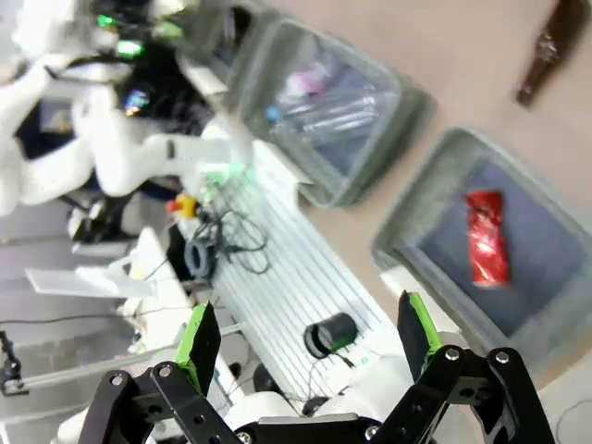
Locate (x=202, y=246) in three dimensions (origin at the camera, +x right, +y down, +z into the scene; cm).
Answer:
(-30.2, 5.8, 105.6)

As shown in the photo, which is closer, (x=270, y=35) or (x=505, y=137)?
(x=505, y=137)

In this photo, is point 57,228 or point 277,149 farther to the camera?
point 57,228

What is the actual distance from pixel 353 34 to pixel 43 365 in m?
3.85

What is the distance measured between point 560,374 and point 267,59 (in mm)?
693

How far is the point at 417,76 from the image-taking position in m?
0.47

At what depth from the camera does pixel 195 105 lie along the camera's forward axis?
2.46 meters

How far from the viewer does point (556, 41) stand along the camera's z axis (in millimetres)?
292

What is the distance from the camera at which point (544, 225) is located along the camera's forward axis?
0.36 metres

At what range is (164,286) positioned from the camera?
1.10m

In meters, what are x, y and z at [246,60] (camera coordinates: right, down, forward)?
(-0.097, -0.328, 0.602)

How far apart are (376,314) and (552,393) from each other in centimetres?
41.2

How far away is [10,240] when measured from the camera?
9.618ft

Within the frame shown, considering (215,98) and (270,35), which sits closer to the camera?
(270,35)

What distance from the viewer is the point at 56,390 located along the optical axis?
7.334 ft

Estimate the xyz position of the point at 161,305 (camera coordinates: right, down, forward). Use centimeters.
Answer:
(-47.8, 27.4, 111.5)

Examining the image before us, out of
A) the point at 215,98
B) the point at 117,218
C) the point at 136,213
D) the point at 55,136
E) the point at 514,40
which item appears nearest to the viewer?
the point at 514,40

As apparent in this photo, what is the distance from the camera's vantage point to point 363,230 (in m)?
0.56

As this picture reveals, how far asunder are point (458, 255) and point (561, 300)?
16.7 cm

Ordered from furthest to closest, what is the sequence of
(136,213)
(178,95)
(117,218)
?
(136,213) → (117,218) → (178,95)

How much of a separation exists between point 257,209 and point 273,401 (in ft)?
1.93

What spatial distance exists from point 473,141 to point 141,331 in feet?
4.56

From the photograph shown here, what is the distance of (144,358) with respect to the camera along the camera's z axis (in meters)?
0.82
